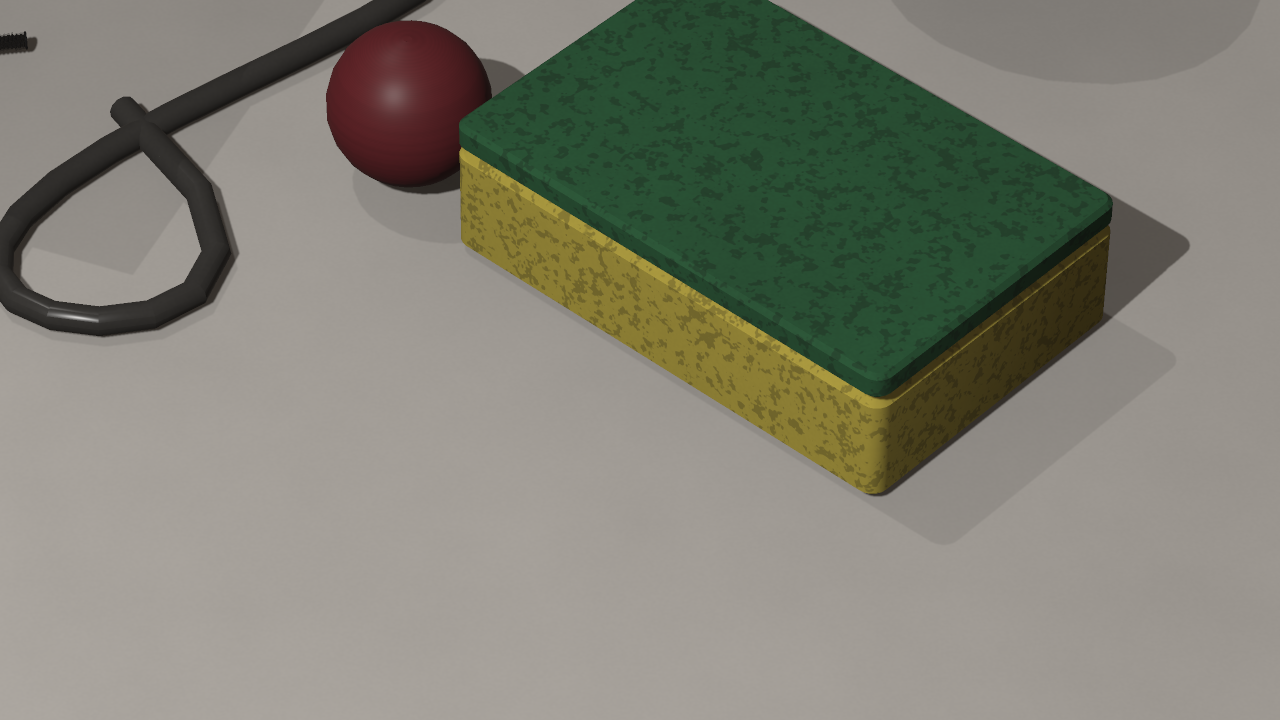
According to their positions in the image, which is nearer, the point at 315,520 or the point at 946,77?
the point at 315,520

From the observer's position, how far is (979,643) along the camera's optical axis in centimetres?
100.1

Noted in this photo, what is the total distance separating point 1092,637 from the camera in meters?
1.002

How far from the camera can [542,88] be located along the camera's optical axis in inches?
41.97

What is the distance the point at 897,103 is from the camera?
1.064m

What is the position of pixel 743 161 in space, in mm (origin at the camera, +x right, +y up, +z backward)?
(20, 38, -1051)

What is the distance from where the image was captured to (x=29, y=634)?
1000 millimetres

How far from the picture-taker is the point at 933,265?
1.029m

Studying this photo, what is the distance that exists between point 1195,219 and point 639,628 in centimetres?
15.9

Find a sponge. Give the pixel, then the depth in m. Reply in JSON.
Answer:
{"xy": [786, 227], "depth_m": 1.037}

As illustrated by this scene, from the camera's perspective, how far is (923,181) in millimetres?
1047

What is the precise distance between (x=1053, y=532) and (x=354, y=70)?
0.551 feet

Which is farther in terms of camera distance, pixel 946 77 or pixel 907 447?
pixel 946 77

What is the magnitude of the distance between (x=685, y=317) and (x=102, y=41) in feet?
0.520

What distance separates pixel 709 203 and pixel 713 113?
0.027 m

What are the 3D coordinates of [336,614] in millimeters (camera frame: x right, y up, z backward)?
(-56, -47, -1005)

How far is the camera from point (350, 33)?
3.680 feet
